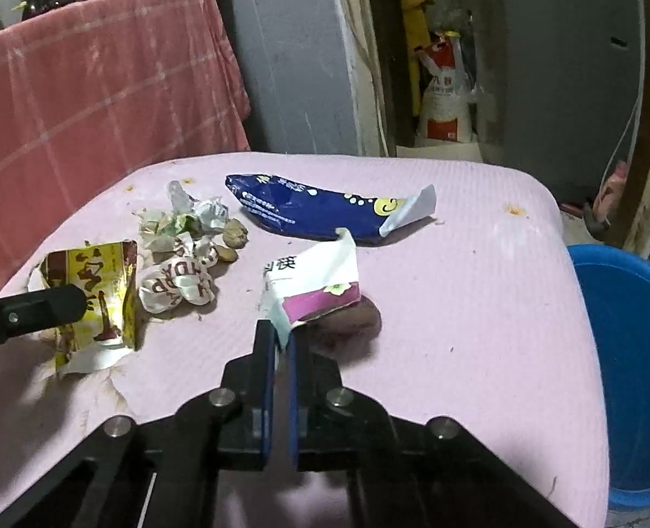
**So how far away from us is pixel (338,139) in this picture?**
~67.7 centimetres

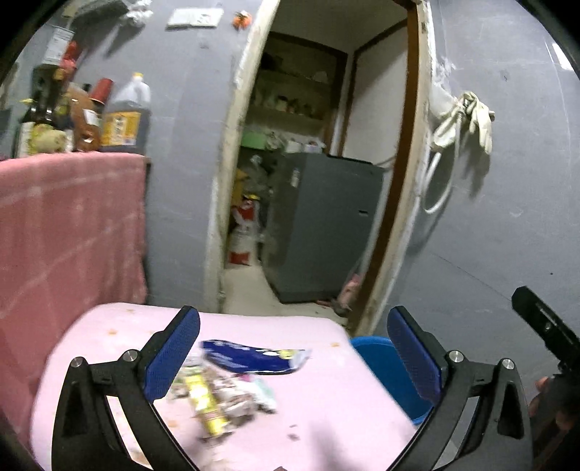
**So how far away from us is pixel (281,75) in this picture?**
~157.7 centimetres

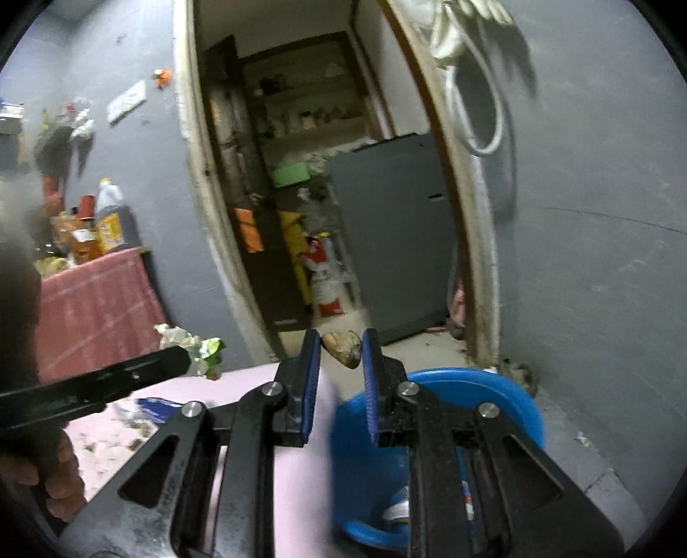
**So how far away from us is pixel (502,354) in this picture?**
~78.2 centimetres

